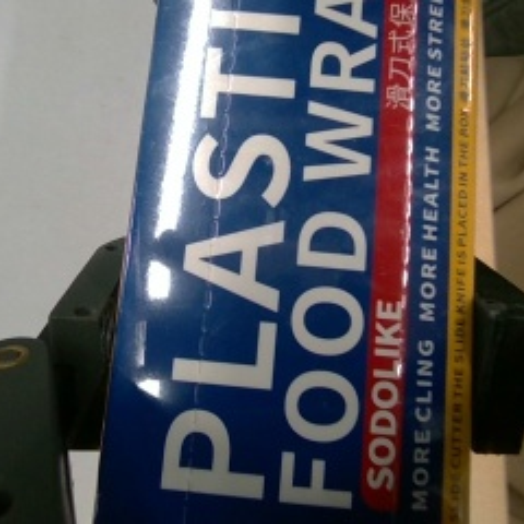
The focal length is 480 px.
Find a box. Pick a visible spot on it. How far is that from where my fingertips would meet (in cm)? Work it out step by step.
Where the fingertips would meet: at (269, 270), depth ≈ 11.2 cm
Box: at (289, 396), depth ≈ 7.2 cm
Ahead = object depth − fingertip depth = 7.2 − 11.2 = -4.0 cm
Right of the fingertips ≈ 0.0 cm
Down from the fingertips ≈ 1.8 cm
Distance = √(ahead² + right² + down²) = √((-4.0)² + 0.0² + 1.8²) = 4.4 cm
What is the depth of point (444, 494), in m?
0.069
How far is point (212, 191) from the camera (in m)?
0.079
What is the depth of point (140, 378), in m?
0.074
